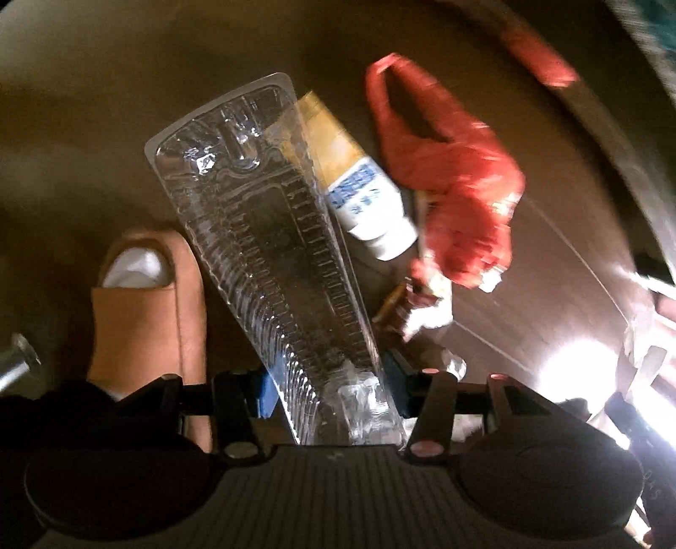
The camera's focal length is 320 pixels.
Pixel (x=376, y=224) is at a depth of 8.5 inches.
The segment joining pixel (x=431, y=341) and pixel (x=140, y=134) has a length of 13.8 inches.
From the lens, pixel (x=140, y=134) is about 9.4 inches away.
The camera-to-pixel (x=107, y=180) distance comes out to 9.8 inches.
